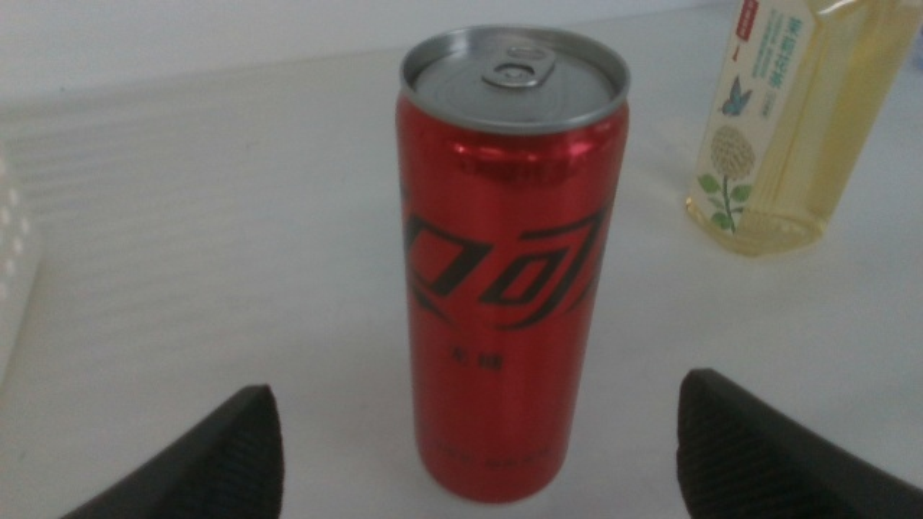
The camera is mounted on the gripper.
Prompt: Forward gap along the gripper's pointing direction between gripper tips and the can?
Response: About 48 millimetres.

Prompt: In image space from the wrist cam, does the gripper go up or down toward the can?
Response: Up.

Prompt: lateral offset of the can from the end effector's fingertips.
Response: Right: 6 millimetres.

